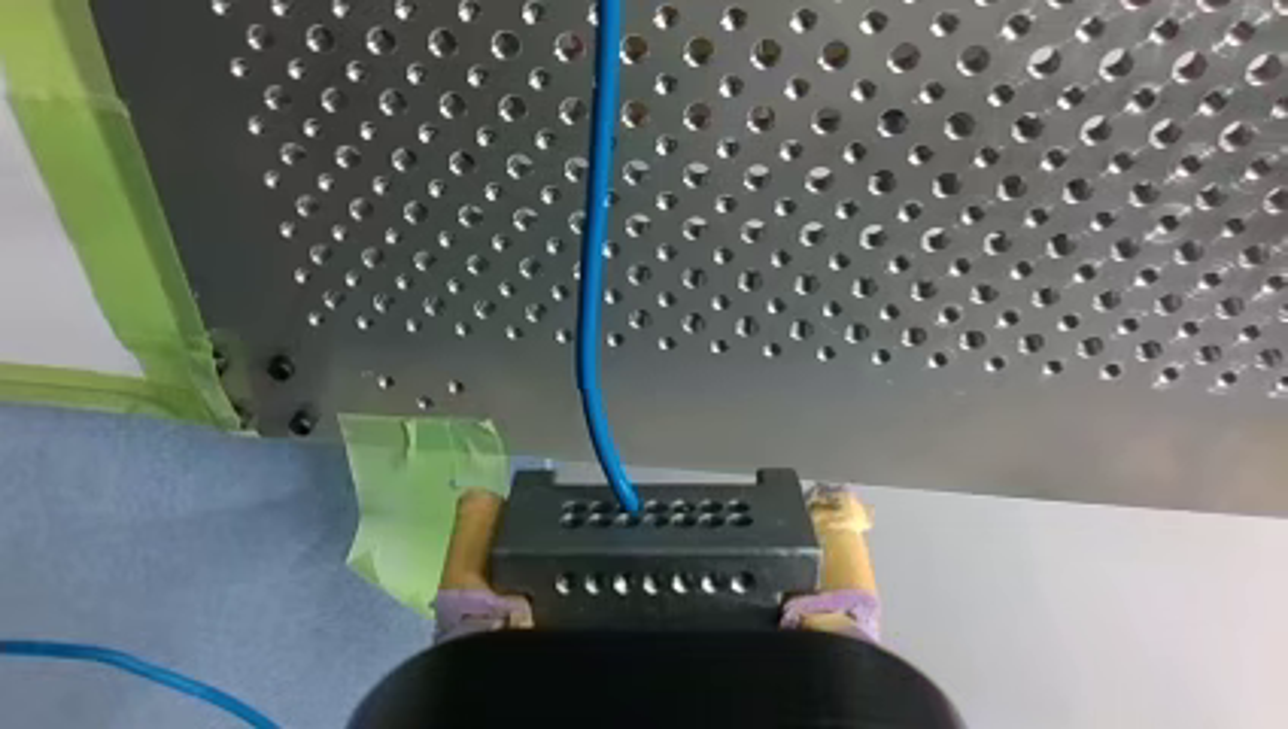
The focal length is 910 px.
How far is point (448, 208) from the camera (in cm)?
32.1
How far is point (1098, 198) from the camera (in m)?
0.289
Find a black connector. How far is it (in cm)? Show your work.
Position in the image: (645, 539)
Opposite edges: (493, 548), (818, 548)
Size in pixels = 818 − 493 = 325 px
Real size ≈ 3.9 cm
Depth = focal length × real size / size in pixels = 910 × 3.9 / 325 = 10.9 cm
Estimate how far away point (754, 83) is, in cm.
28.0
